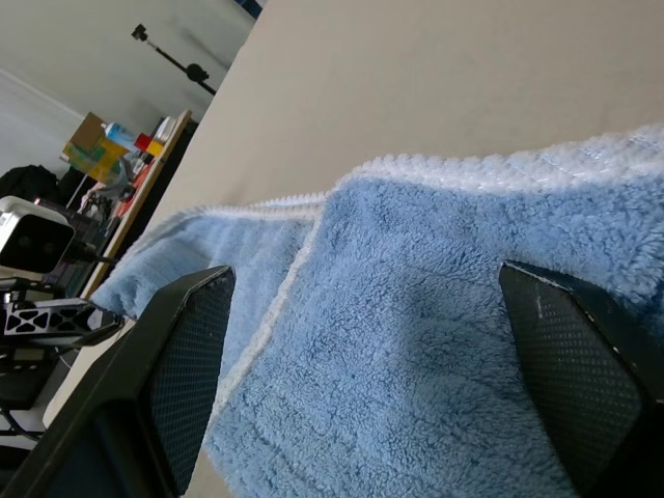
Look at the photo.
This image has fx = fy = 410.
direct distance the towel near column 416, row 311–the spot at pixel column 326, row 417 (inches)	1.4
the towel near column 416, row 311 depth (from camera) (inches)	4.1
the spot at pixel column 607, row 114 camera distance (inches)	4.4
